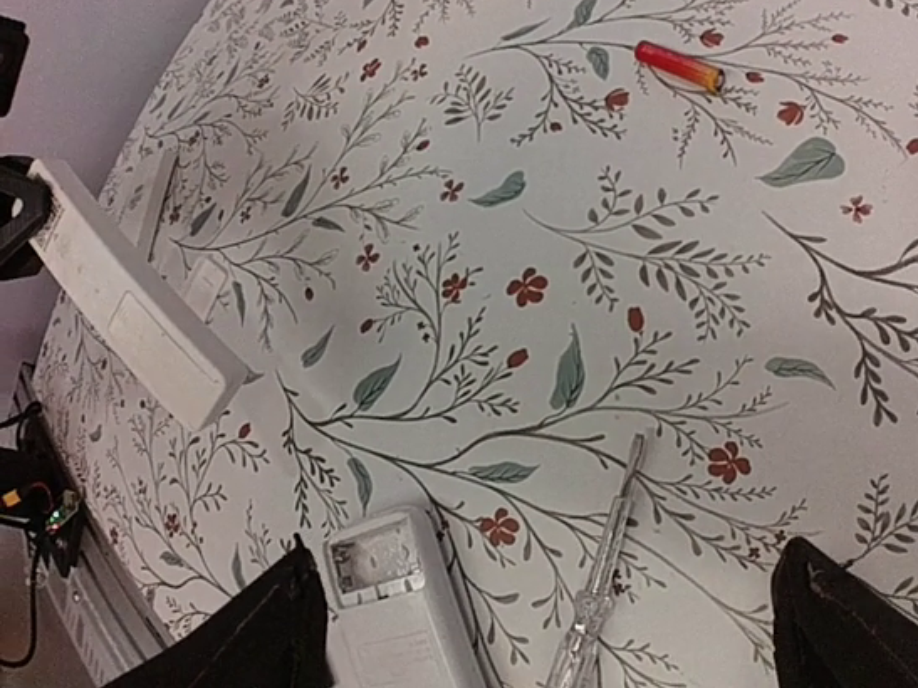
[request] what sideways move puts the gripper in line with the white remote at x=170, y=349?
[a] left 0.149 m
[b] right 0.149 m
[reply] [a]
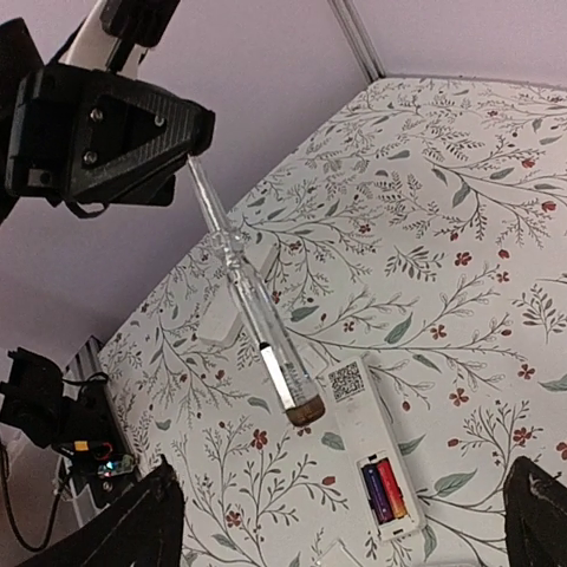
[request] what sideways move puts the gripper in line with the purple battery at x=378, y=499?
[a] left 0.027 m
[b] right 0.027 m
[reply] [b]
